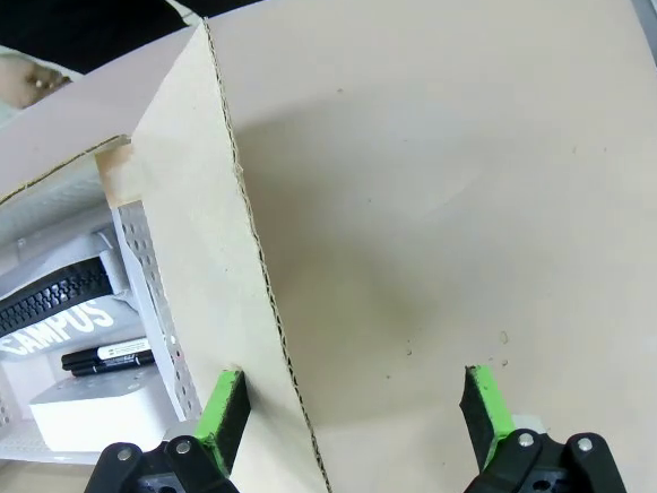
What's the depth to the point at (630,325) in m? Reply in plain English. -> About 0.266m from the camera.
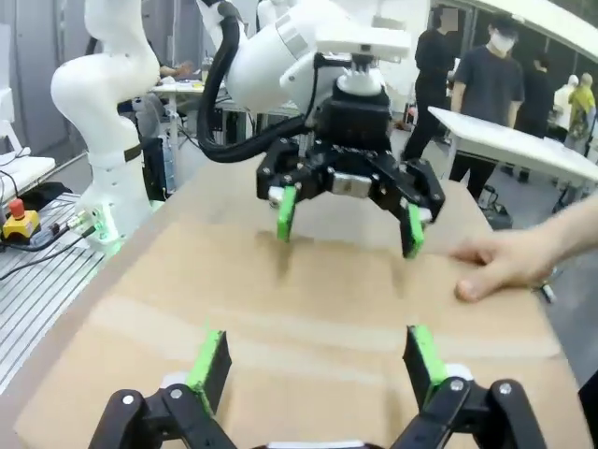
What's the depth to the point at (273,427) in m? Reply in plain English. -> About 0.150m from the camera.
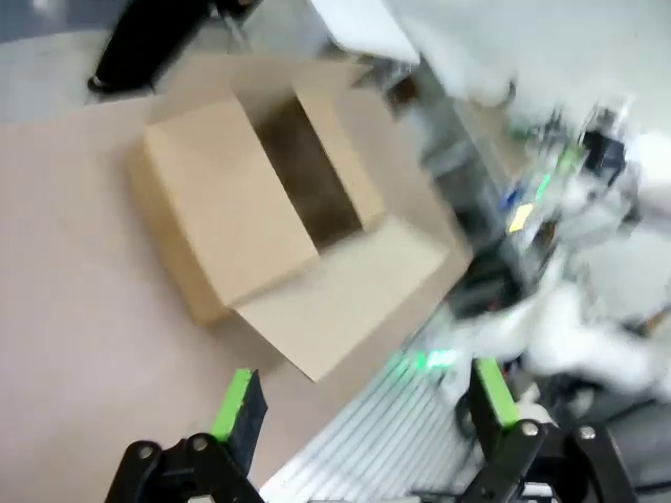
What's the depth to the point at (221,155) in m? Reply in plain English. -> About 0.419m from the camera.
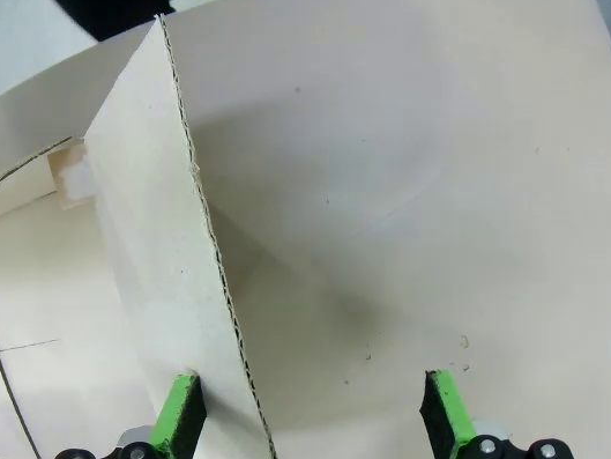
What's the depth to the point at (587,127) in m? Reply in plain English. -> About 0.269m from the camera.
